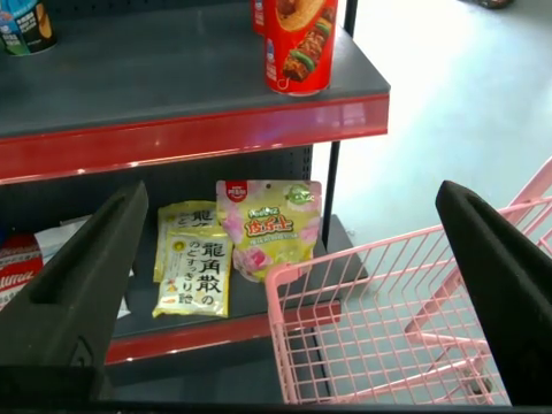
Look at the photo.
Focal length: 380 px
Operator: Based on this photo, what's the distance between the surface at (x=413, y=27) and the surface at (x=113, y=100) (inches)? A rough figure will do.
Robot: 111 inches
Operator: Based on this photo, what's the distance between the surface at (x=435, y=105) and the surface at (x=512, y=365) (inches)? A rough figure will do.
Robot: 88 inches
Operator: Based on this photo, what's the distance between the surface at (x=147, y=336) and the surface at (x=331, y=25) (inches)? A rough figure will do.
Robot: 22 inches
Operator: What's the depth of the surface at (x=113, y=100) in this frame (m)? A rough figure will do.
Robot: 0.37 meters
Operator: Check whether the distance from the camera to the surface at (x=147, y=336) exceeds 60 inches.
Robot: Nope
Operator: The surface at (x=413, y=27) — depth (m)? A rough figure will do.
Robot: 2.68 meters
